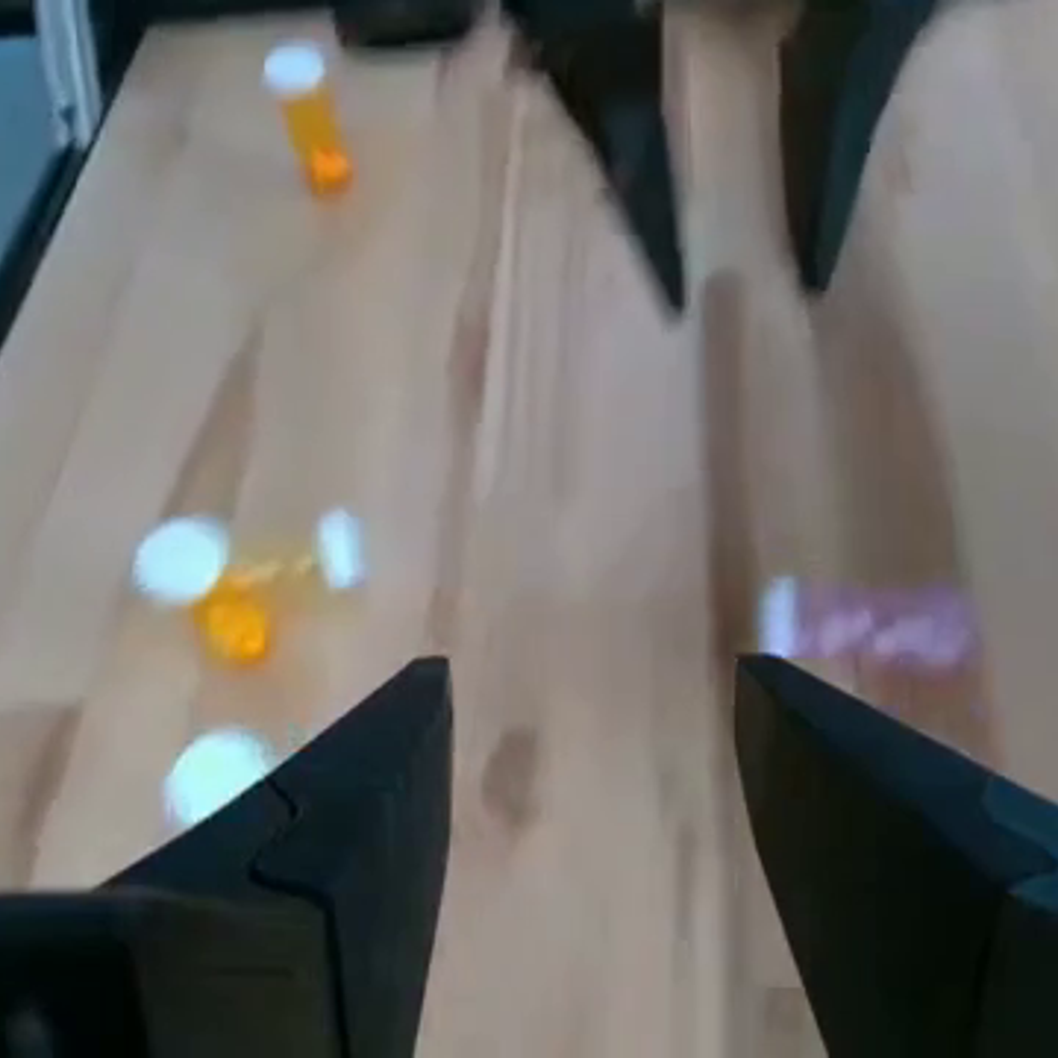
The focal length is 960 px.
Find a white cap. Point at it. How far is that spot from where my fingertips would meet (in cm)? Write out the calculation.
Where the fingertips would meet: pixel (610, 692), depth ≈ 10.9 cm
White cap: pixel (183, 553), depth ≈ 29.1 cm
Forward = object depth − fingertip depth = 29.1 − 10.9 = 18.2 cm
Right of the fingertips ≈ -11.3 cm
Down from the fingertips ≈ -1.1 cm
Distance = √(forward² + right² + down²) = √(18.2² + (-11.3)² + (-1.1)²) = 21.5 cm
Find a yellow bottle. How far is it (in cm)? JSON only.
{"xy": [295, 63], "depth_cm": 42.4}
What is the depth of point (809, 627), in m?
0.318
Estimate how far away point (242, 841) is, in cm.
6.5
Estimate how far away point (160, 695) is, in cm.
33.3
